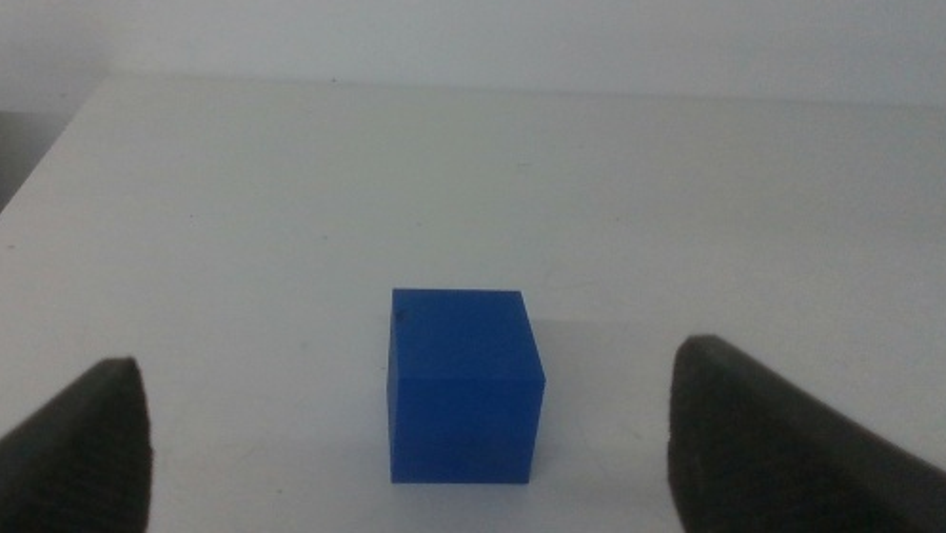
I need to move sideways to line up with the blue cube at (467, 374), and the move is 2 cm right.
